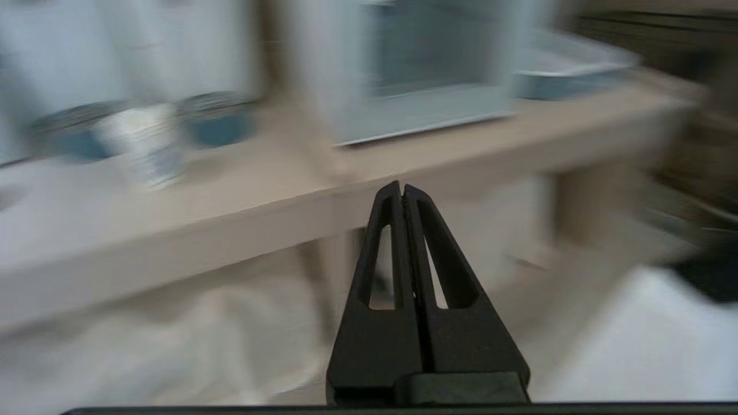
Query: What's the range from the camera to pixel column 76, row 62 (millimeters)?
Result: 613 mm
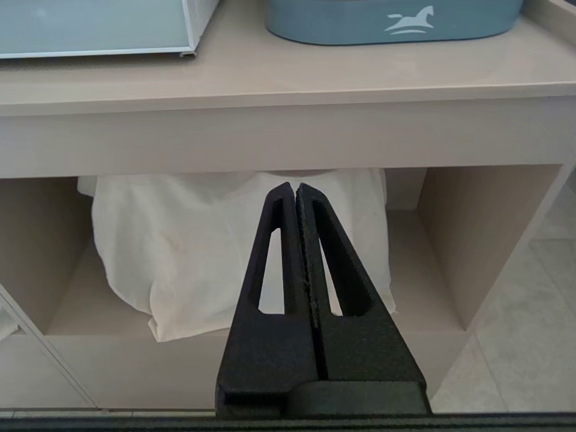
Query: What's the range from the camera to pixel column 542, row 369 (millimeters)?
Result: 1127 mm
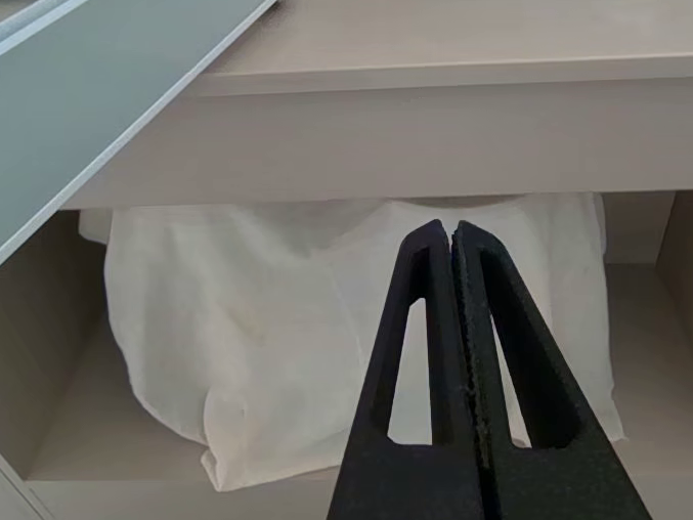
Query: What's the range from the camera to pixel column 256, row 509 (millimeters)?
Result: 798 mm
